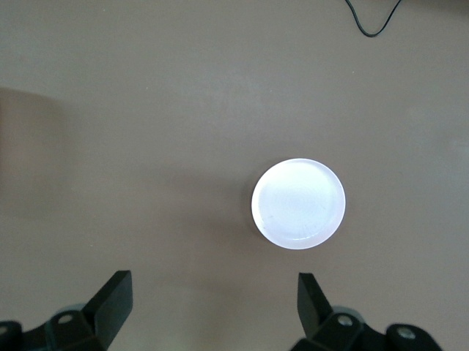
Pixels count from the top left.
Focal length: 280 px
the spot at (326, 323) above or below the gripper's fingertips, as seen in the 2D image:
below
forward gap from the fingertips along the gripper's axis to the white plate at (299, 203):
16 inches
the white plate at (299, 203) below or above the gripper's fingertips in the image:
above
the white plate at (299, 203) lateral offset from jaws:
right: 6 inches
